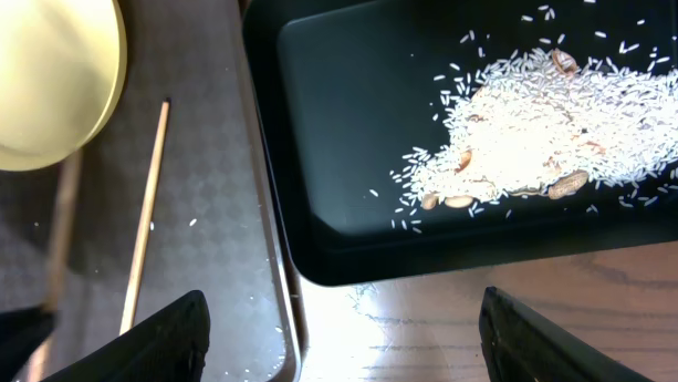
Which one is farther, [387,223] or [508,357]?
[387,223]

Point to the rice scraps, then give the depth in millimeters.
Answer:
(540, 124), 236 millimeters

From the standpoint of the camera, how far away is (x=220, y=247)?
27.7 cm

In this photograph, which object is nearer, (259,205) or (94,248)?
(259,205)

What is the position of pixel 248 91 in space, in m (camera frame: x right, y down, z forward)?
(-0.064, -0.071, 0.253)

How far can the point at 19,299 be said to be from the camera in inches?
12.05

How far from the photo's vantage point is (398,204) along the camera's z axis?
257 mm

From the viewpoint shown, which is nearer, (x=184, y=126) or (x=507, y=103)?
(x=507, y=103)

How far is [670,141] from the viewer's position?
23.0cm

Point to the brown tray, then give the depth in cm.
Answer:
[220, 157], 26.4 cm

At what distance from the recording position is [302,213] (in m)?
0.259

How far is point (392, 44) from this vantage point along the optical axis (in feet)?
0.780

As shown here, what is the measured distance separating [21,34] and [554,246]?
403mm

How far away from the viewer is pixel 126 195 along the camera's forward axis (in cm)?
27.8

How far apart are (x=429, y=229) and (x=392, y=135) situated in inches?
2.85

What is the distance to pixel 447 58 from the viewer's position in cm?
23.5

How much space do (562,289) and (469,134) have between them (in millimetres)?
134

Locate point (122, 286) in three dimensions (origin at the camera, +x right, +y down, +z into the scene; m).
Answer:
(-0.179, 0.078, 0.293)

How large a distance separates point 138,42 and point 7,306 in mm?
258
